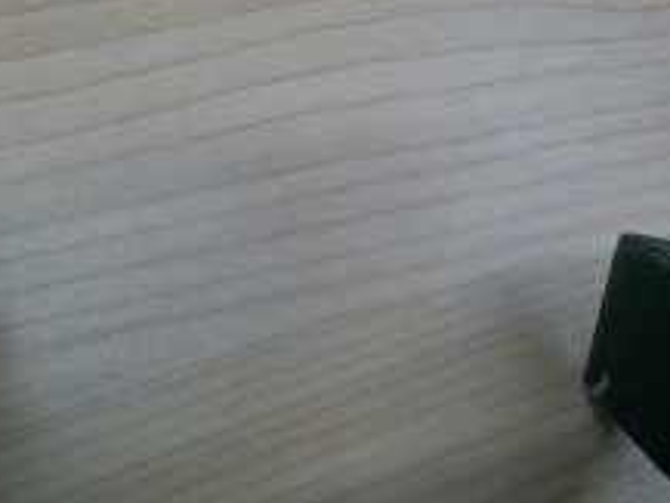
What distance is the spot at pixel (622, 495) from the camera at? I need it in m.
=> About 0.101 metres from the camera.
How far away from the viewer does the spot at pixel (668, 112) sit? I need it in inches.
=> Depth: 5.1 inches.
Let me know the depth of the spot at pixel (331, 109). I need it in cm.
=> It's roughly 11.8 centimetres from the lens.
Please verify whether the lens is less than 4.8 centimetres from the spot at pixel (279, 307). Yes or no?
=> No.
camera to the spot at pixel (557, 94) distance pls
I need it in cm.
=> Around 12.8 centimetres.
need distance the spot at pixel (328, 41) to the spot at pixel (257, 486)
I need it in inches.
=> The distance is about 3.1 inches.
